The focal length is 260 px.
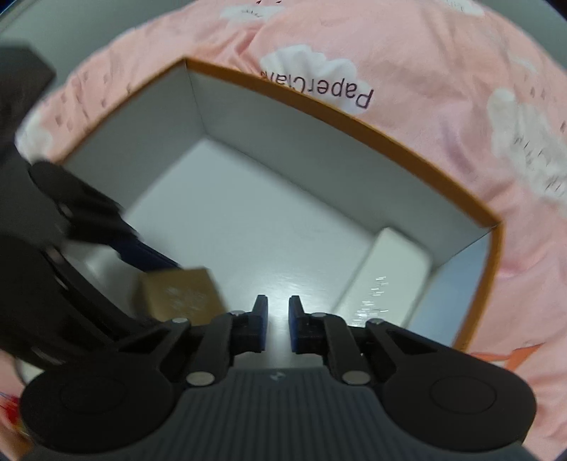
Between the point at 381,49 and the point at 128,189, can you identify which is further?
the point at 128,189

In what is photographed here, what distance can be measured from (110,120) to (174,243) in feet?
0.48

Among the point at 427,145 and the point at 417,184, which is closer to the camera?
the point at 417,184

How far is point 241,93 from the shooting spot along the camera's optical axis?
22.1 cm

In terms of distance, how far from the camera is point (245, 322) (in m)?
0.10

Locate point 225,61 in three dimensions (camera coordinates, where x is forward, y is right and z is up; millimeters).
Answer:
(308, -73, 248)

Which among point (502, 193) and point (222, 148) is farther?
point (222, 148)

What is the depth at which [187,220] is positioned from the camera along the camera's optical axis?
27.3 cm

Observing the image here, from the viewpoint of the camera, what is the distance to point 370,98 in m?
0.23

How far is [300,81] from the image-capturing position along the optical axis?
0.26 metres

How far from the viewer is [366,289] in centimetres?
21.0

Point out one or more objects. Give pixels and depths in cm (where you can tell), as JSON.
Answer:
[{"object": "gold box", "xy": [180, 296]}, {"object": "white box", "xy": [383, 279], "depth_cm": 21.1}]

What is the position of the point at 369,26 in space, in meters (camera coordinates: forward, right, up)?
(0.234, 0.113, 0.260)

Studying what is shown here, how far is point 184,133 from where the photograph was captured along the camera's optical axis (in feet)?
0.97

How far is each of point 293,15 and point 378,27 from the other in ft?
0.43

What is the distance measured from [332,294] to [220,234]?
125 mm

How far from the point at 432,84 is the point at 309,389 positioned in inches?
11.82

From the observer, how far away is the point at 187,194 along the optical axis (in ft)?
0.93
